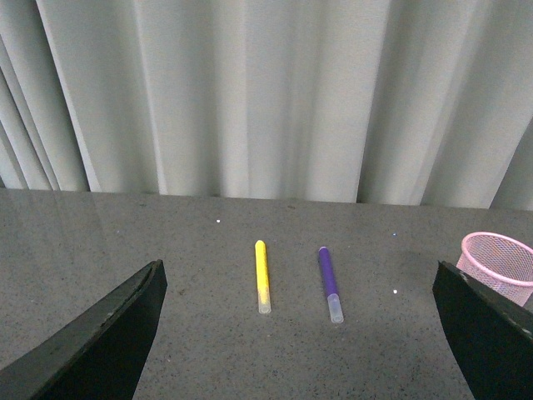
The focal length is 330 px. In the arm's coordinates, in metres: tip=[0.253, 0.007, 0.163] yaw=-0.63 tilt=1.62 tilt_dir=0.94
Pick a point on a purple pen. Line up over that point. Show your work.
Purple pen: pixel (331, 282)
Spot straight below the gripper: below the image
Error right in the image: about 0.088 m
Error up in the image: about 0.276 m
Image right, in the arm's axes = (cos(yaw), sin(yaw)) = (cos(-0.63), sin(-0.63)) = (0.808, -0.589)
Image up, in the arm's axes = (-sin(yaw), cos(yaw)) = (0.589, 0.808)
Move = error right * image right + error up * image up = 0.088 * (0.808, -0.589) + 0.276 * (0.589, 0.808) = (0.234, 0.171) m
Target = tip + move = (0.253, 0.007) + (0.234, 0.171) = (0.487, 0.178) m
Distance to move = sqrt(0.234^2 + 0.171^2) = 0.290 m
Lined up already (within 0.02 m)? 0.290 >= 0.02, so no
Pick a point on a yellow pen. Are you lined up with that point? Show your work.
Yellow pen: pixel (262, 276)
Spot straight below the gripper: below the image
Error right in the image: about -0.005 m
Error up in the image: about 0.288 m
Image right, in the arm's axes = (cos(yaw), sin(yaw)) = (cos(-0.63), sin(-0.63)) = (0.808, -0.589)
Image up, in the arm's axes = (-sin(yaw), cos(yaw)) = (0.589, 0.808)
Move = error right * image right + error up * image up = -0.005 * (0.808, -0.589) + 0.288 * (0.589, 0.808) = (0.166, 0.236) m
Target = tip + move = (0.253, 0.007) + (0.166, 0.236) = (0.419, 0.243) m
Distance to move = sqrt(0.166^2 + 0.236^2) = 0.289 m
Lined up (within 0.02 m)? 0.289 >= 0.02, so no
